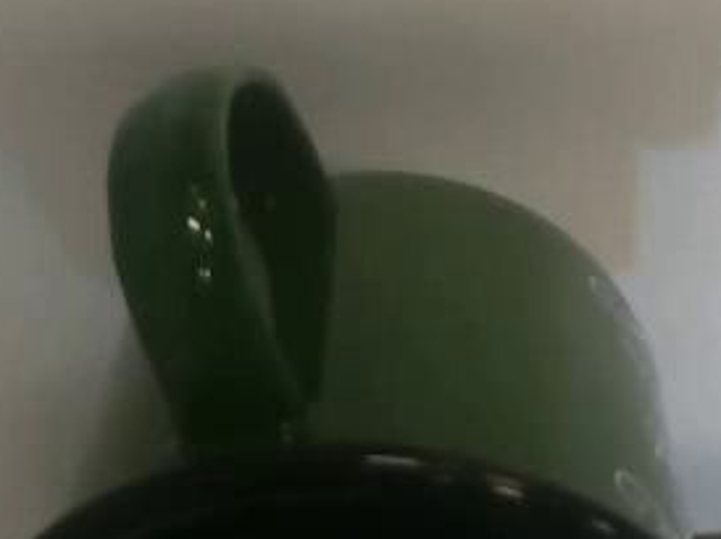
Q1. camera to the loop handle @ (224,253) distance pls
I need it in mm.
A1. 139

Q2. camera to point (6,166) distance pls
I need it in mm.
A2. 248

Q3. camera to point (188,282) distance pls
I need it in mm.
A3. 139

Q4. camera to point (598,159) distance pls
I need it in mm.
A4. 236

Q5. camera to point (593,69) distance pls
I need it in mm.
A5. 231

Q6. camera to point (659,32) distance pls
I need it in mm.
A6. 227

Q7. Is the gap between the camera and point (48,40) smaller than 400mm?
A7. Yes.

